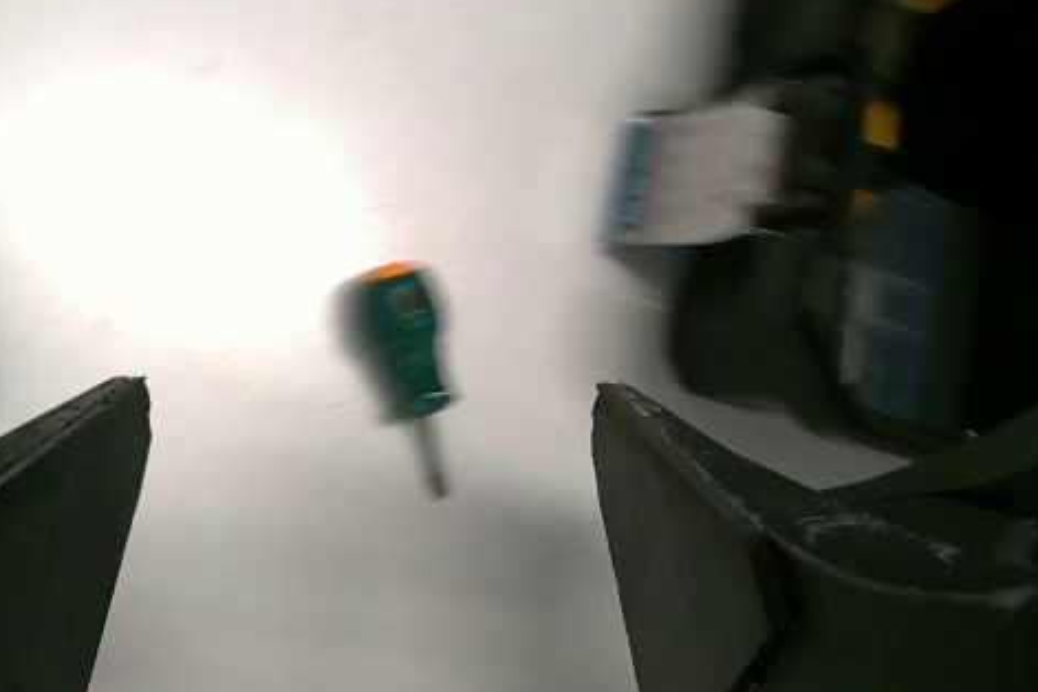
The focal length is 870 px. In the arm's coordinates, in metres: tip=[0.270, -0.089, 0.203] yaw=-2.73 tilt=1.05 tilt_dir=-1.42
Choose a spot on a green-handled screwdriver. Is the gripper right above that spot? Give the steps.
Green-handled screwdriver: at (397, 300)
Going straight down, the gripper lands at: (183, 398)
Gap right in the picture ≈ 0.075 m
Gap up in the picture ≈ 0.037 m
Picture right, in the arm's axes = (cos(yaw), sin(yaw)) = (cos(-2.73), sin(-2.73)) = (-0.916, -0.400)
Picture up, in the arm's axes = (-sin(yaw), cos(yaw)) = (0.400, -0.916)
Move = gap right · picture right + gap up · picture up = 0.075 · (-0.916, -0.400) + 0.037 · (0.400, -0.916) = (-0.054, -0.064) m
Target = tip + move = (0.270, -0.089) + (-0.054, -0.064) = (0.216, -0.153) m
Distance to move = √((-0.054)² + (-0.064)²) = 0.084 m
Lined up (within 0.02 m)? 0.084 ≥ 0.02, so no
